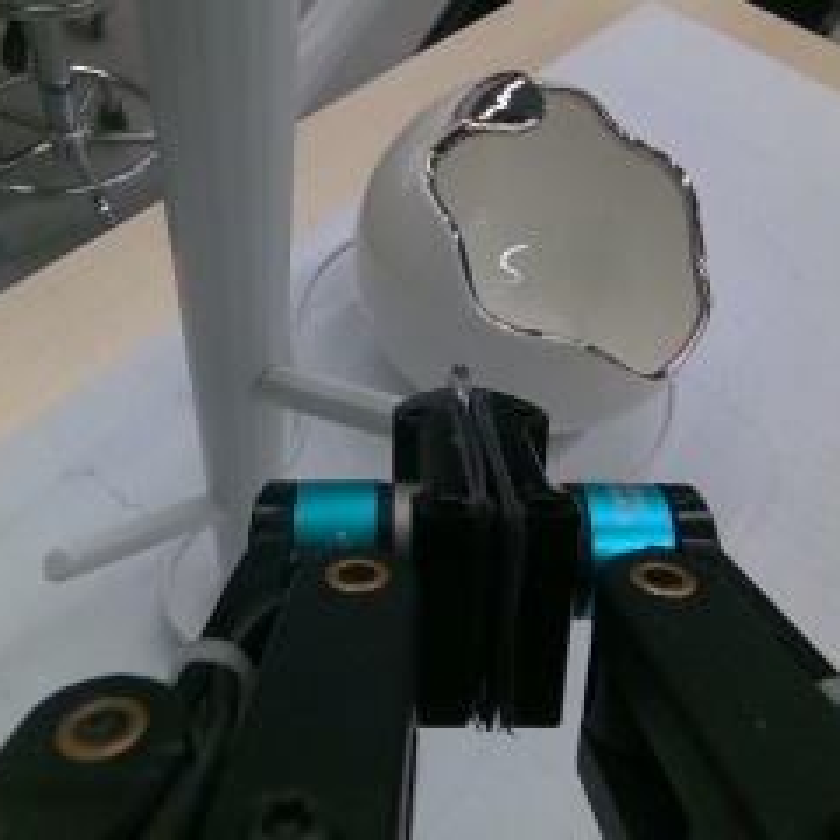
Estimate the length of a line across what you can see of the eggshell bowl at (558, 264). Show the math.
Actual size: about 13.3 cm
Edges: (366, 199), (708, 304)
Apparent size = sqrt((708 - 366)^2 + (304 - 199)^2) = 358 px
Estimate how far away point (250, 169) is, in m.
0.109
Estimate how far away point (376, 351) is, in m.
0.319
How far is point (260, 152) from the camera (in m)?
0.107
